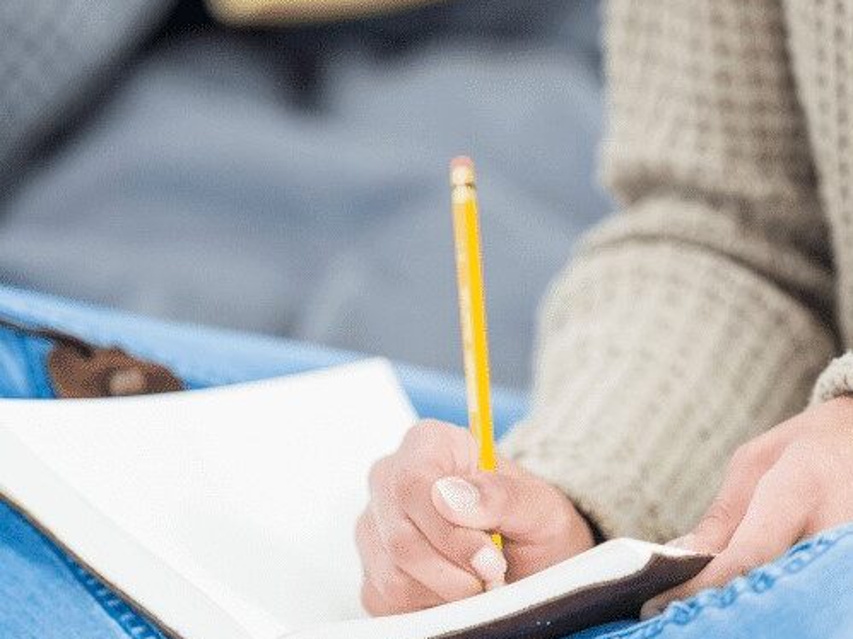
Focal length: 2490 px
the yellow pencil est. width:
0.8 centimetres
